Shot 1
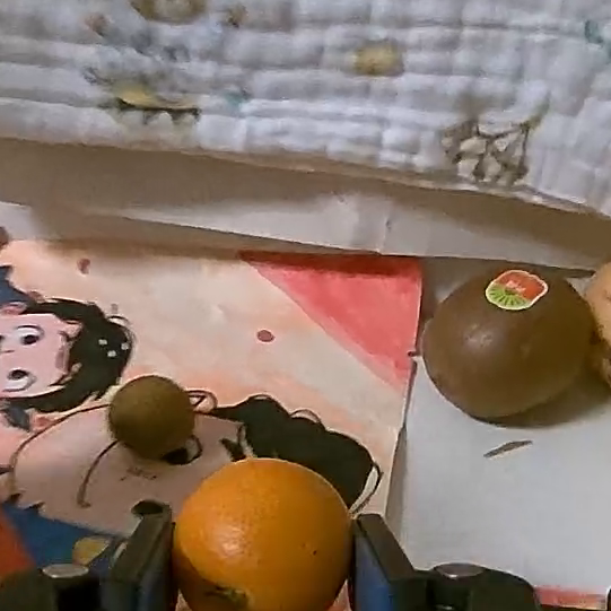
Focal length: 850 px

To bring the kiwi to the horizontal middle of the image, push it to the left.
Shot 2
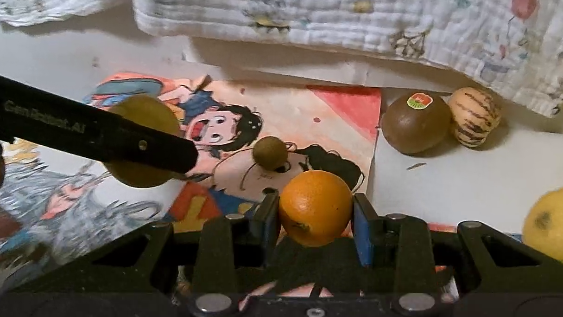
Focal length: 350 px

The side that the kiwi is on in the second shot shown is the right.
